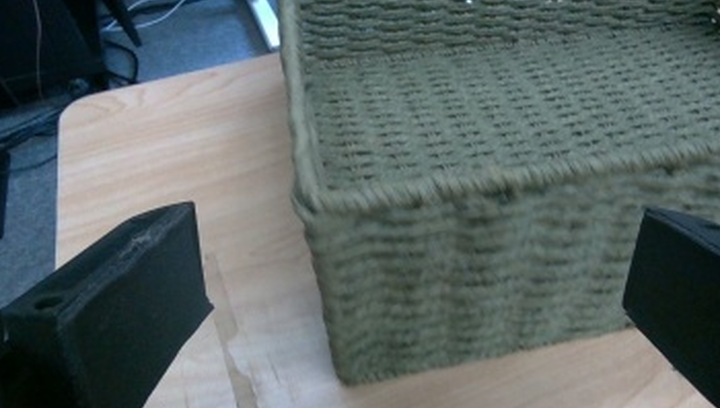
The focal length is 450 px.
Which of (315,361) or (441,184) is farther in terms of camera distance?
(315,361)

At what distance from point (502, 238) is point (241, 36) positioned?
1646 mm

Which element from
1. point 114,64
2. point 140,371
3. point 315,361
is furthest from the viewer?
point 114,64

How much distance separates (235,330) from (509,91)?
26.0cm

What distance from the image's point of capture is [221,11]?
5.669 ft

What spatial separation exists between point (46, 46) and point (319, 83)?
1.21 m

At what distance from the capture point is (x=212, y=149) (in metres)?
0.31

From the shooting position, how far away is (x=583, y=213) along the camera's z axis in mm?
150

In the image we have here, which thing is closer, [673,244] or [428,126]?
[673,244]

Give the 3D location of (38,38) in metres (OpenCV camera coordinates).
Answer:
(-0.833, -0.429, 1.176)

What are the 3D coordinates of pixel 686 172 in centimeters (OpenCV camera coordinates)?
(11.0, -1.1, 14.7)

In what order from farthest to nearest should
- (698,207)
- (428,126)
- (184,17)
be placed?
(184,17)
(428,126)
(698,207)

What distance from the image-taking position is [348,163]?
0.965 feet

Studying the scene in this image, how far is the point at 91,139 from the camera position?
32.5 cm

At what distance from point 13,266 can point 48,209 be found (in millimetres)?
162

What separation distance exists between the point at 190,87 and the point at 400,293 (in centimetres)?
28.1

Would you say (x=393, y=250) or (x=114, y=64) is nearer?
(x=393, y=250)

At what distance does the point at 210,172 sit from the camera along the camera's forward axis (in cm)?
29.9

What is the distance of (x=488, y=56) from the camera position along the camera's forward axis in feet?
1.23

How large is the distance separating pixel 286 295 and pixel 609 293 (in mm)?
155

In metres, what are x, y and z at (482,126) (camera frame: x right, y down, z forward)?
(0.088, -0.055, 0.317)

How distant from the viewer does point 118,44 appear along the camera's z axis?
5.134 feet

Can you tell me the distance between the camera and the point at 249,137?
320 millimetres
